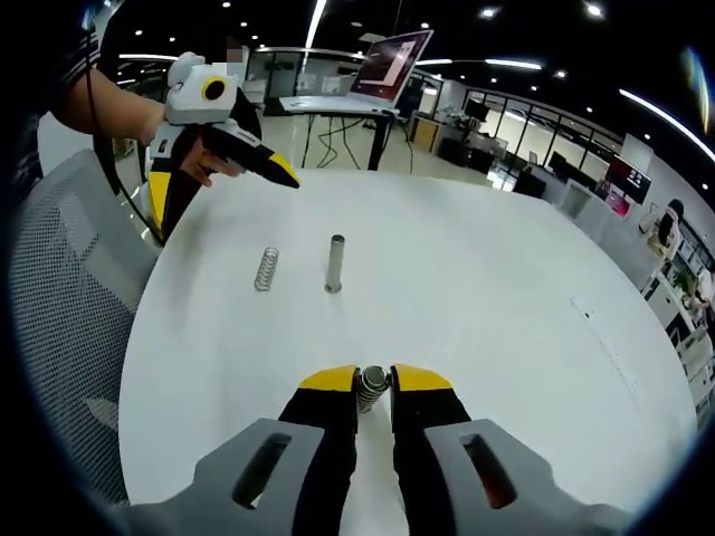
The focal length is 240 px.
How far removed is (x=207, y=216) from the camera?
0.286m

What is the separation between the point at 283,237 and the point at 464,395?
0.257 meters

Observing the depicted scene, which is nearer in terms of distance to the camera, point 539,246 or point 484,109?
point 539,246

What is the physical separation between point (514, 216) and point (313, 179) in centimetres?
49.9

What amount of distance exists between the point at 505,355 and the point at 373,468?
0.161 meters

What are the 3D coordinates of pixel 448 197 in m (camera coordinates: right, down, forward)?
(0.186, -0.154, 0.501)

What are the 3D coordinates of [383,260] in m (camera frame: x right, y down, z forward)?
(0.020, -0.005, 0.275)

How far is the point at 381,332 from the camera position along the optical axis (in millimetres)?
197

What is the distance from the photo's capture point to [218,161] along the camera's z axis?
22.9 cm

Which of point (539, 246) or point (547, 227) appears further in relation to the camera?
point (547, 227)

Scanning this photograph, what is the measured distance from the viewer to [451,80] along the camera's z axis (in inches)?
166.09

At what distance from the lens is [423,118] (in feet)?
13.073

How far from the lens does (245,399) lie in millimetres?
128

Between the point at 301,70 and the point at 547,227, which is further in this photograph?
the point at 301,70

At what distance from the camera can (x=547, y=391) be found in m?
0.159

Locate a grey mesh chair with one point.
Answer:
(67, 289)

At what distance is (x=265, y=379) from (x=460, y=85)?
21.663ft

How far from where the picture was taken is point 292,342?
173 mm
